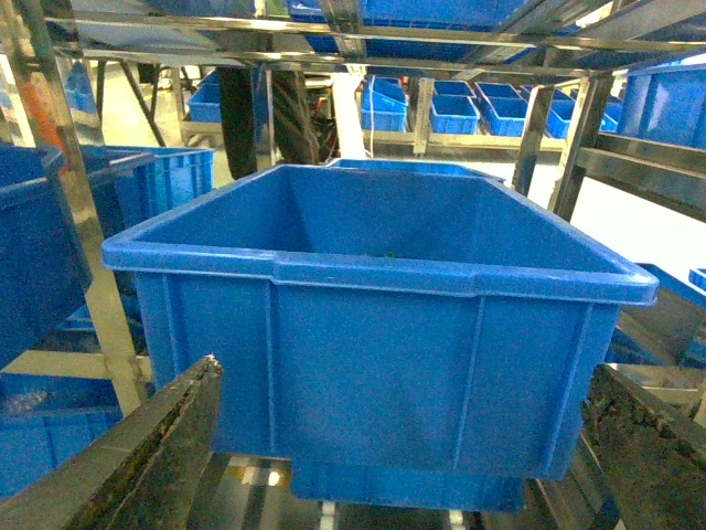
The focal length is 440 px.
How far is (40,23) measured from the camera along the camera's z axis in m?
0.341

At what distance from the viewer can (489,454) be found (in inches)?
12.88

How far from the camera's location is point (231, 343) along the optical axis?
30.4cm

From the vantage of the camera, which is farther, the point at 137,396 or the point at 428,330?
the point at 137,396

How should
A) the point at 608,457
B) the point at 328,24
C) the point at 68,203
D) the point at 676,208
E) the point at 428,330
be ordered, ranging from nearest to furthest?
the point at 608,457, the point at 428,330, the point at 68,203, the point at 328,24, the point at 676,208

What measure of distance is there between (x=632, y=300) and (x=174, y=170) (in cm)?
85.0

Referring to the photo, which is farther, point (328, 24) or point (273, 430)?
point (328, 24)

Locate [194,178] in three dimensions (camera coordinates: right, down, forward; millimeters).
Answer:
(-375, -222, 1008)

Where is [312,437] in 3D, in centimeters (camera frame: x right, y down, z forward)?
(-3.4, 12.2, 33.1)

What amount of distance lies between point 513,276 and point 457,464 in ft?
0.519

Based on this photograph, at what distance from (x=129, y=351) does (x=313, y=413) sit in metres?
0.269

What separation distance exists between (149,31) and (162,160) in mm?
236

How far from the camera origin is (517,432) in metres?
0.318

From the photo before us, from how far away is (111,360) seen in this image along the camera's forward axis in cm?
48.8

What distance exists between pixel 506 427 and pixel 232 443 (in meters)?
0.206

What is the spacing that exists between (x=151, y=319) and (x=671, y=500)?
0.302 metres

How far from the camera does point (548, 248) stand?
1.389 ft

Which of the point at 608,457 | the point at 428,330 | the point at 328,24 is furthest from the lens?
the point at 328,24

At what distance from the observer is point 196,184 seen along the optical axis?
102.0 cm

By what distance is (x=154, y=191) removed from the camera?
2.624 feet

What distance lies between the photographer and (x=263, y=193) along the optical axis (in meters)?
0.610

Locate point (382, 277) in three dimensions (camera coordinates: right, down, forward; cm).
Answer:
(1.4, 0.2, 26.2)
